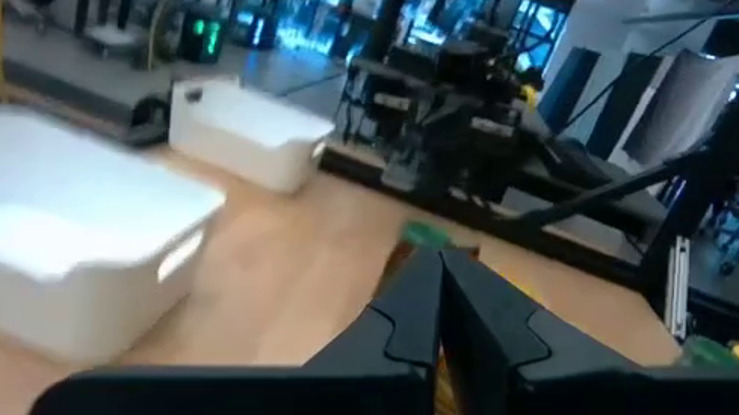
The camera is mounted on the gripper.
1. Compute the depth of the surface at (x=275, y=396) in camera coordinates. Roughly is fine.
4 cm
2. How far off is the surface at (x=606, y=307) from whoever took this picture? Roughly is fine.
66 cm
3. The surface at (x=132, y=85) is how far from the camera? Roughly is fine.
356 cm
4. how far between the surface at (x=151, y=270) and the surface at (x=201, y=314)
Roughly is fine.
9 cm
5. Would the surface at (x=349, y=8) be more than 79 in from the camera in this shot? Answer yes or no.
yes
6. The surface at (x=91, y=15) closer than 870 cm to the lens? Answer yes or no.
yes
